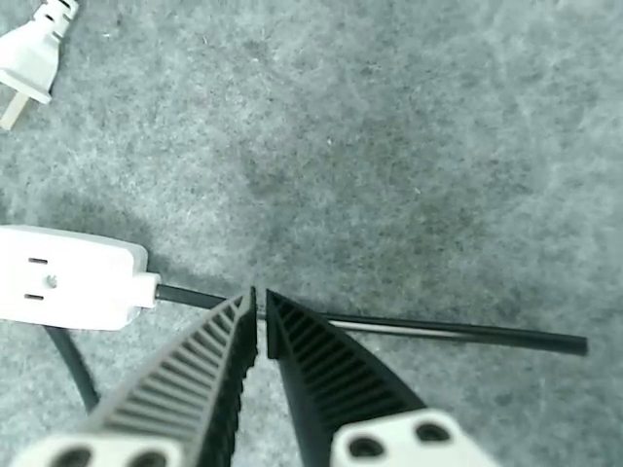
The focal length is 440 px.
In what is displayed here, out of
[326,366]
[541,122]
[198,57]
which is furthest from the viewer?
[198,57]

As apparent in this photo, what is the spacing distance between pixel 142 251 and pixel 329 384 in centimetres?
9.5

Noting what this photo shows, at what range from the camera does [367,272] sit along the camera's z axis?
0.465ft

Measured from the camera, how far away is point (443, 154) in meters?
0.14

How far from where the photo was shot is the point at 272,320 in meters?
0.12

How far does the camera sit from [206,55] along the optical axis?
152 mm

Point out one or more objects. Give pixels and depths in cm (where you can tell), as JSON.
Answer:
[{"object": "thin black cord", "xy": [437, 331]}, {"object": "white rectangular outlet block", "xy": [64, 277], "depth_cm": 14.3}]

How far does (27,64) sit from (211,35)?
0.06 m

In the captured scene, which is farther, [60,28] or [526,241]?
[60,28]

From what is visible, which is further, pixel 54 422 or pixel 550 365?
pixel 54 422

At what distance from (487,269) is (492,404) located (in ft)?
0.14

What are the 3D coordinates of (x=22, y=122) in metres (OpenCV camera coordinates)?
(-0.110, -0.043, 0.169)

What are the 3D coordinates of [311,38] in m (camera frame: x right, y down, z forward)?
(0.001, -0.064, 0.143)

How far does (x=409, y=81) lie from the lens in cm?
13.7

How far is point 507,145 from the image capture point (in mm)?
132

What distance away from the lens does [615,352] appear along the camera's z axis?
0.13 meters

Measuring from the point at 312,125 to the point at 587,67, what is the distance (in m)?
0.08

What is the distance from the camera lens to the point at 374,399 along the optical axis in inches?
3.39
